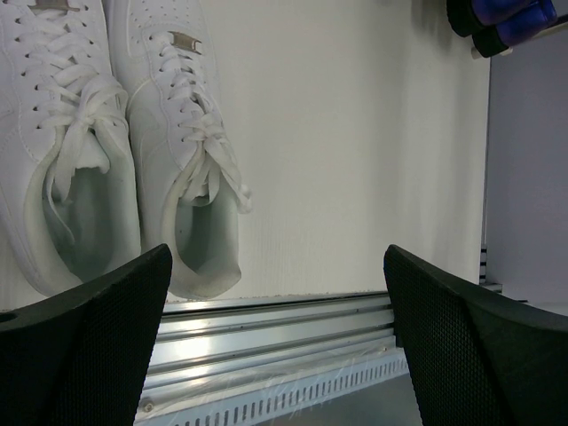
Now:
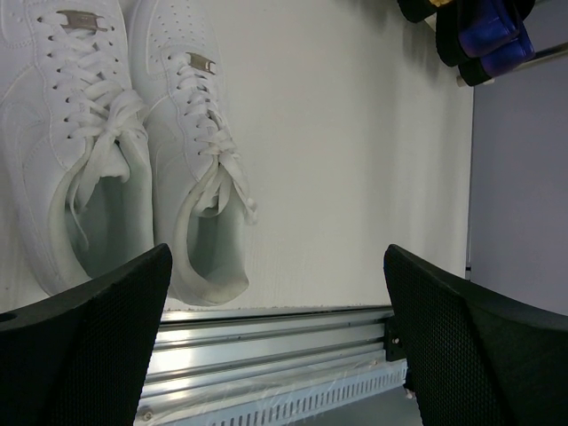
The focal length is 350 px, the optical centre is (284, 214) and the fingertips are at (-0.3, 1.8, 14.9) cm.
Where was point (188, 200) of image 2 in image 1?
[173, 189]
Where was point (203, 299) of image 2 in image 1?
[191, 293]
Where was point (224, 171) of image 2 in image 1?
[210, 158]
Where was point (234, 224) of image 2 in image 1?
[227, 213]
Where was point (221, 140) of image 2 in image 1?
[207, 125]
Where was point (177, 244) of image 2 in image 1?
[164, 237]
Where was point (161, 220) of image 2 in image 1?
[147, 211]
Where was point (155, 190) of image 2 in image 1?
[140, 180]
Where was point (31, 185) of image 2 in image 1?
[4, 179]
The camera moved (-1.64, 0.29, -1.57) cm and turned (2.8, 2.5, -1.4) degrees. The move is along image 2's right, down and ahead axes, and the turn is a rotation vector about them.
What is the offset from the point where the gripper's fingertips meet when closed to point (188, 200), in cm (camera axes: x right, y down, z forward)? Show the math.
Same point in image 1: (173, 189)
Lens distortion: small
Corrected for the turn = (173, 189) rotated by (-2.8, -2.5, 1.4) degrees = (157, 203)
Disparity in x = 157 − 188 = -31 px
Pixels from centre = 157 − 284 = -127 px
Depth = (focal length × move right − pixels from centre × move ahead) ÷ disparity = (350 × (-1.64) − (-127) × (-1.57)) ÷ (-31) = (-574 − 199.39) ÷ (-31) = -773.39 ÷ (-31) = 24.9 cm
Right of the camera = (x − centre x) × depth ÷ focal length = (188 − 284) × 24.9 ÷ 350 = -6.8 cm
Down from the camera = (y − centre y) × depth ÷ focal length = (200 − 214) × 24.9 ÷ 350 = -1.0 cm
Offset = (right, down, depth) − fingertips = (-6.8, -1.0, 24.9) − (-0.3, 1.8, 14.9) = (-6.5, -2.8, 10.0) cm
Would the fingertips close on that exact spot? no
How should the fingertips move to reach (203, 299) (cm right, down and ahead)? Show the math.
Same point in image 1: (191, 293)
Lens distortion: small
Corrected for the turn = (191, 293) rotated by (-2.8, -2.5, 1.4) degrees = (171, 310)
Disparity in x = 171 − 203 = -32 px
Pixels from centre = 171 − 284 = -113 px
Depth = (focal length × move right − pixels from centre × move ahead) ÷ disparity = (350 × (-1.64) − (-113) × (-1.57)) ÷ (-32) = (-574 − 177.41) ÷ (-32) = -751.41 ÷ (-32) = 23.5 cm
Right of the camera = (x − centre x) × depth ÷ focal length = (203 − 284) × 23.5 ÷ 350 = -5.4 cm
Down from the camera = (y − centre y) × depth ÷ focal length = (299 − 214) × 23.5 ÷ 350 = 5.7 cm
Offset = (right, down, depth) − fingertips = (-5.4, 5.7, 23.5) − (-0.3, 1.8, 14.9) = (-5.1, 3.9, 8.6) cm
Would the fingertips close on that exact spot? no
